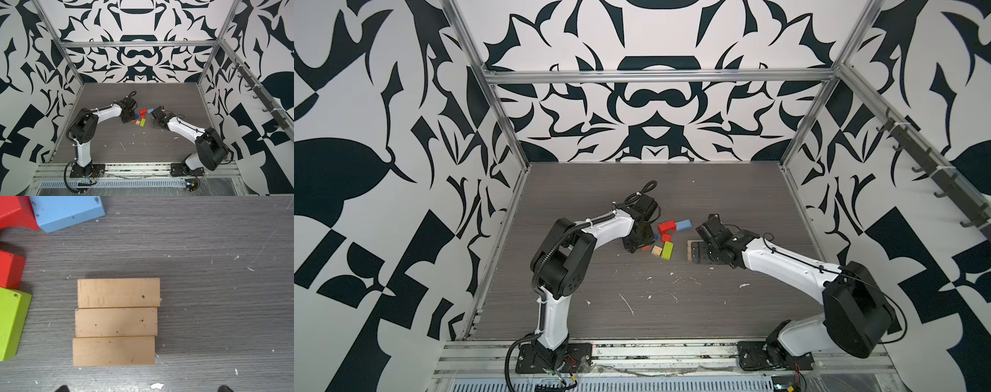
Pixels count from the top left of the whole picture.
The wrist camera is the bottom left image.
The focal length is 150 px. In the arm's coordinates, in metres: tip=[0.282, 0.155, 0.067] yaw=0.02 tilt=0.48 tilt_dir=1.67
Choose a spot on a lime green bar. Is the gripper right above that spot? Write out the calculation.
Lime green bar: pixel (1, 322)
Where the gripper would land: (147, 365)
Offset right in the picture: about -0.133 m
Offset up in the picture: about 0.038 m
Picture right, in the arm's axes = (cos(yaw), sin(yaw)) = (cos(0.02), sin(0.02)) = (1.000, 0.020)
Picture up, in the arm's axes = (-sin(yaw), cos(yaw)) = (-0.020, 1.000)
Move = offset right * picture right + offset up * picture up = -0.133 * (1.000, 0.020) + 0.038 * (-0.020, 1.000) = (-0.134, 0.035) m
Target = tip + move = (0.282, 0.155) + (-0.134, 0.035) = (0.148, 0.190) m
Length of the move = sqrt((-0.134)^2 + 0.035^2) = 0.138 m
Lined up (within 0.02 m)? 0.138 >= 0.02, so no
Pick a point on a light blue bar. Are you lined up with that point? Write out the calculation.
Light blue bar: pixel (67, 201)
Where the gripper would land: (147, 365)
Offset right in the picture: about -0.070 m
Offset up in the picture: about 0.137 m
Picture right, in the arm's axes = (cos(yaw), sin(yaw)) = (cos(0.02), sin(0.02)) = (1.000, 0.020)
Picture up, in the arm's axes = (-sin(yaw), cos(yaw)) = (-0.020, 1.000)
Move = offset right * picture right + offset up * picture up = -0.070 * (1.000, 0.020) + 0.137 * (-0.020, 1.000) = (-0.073, 0.136) m
Target = tip + move = (0.282, 0.155) + (-0.073, 0.136) = (0.209, 0.291) m
Length of the move = sqrt((-0.073)^2 + 0.136^2) = 0.154 m
Lined up (within 0.02 m)? 0.154 >= 0.02, so no
